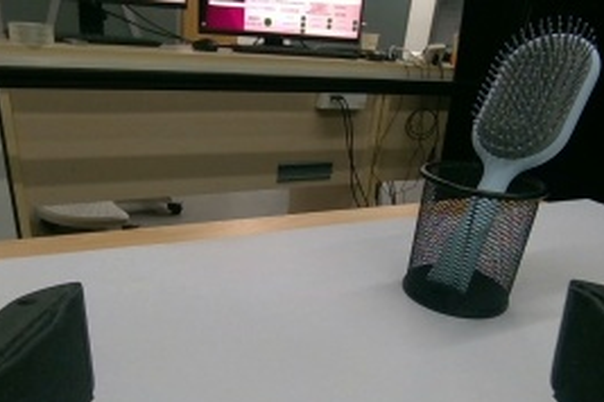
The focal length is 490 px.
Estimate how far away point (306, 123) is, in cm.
159.6
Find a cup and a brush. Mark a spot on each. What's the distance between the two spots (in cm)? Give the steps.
Cup: at (476, 222), depth ≈ 33.5 cm
Brush: at (535, 93), depth ≈ 35.9 cm
Gap across the image ≈ 11.2 cm
Depth gap = 35.9 − 33.5 = 2.4 cm
Total distance = √(gap across the image² + depth gap²) = √(11.2² + 2.4²) = 11.5 cm
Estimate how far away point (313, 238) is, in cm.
49.6
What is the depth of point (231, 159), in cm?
157.2
